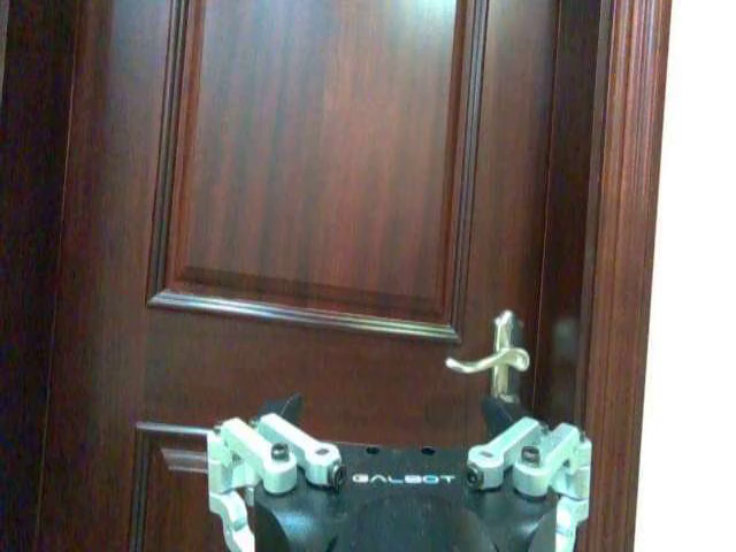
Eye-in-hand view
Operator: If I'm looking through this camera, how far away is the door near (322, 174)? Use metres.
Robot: 0.533
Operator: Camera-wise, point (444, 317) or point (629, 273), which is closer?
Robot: point (629, 273)
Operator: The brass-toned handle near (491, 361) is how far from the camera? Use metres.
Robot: 0.506
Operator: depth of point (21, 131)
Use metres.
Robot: 0.430
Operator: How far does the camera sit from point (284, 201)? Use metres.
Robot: 0.528
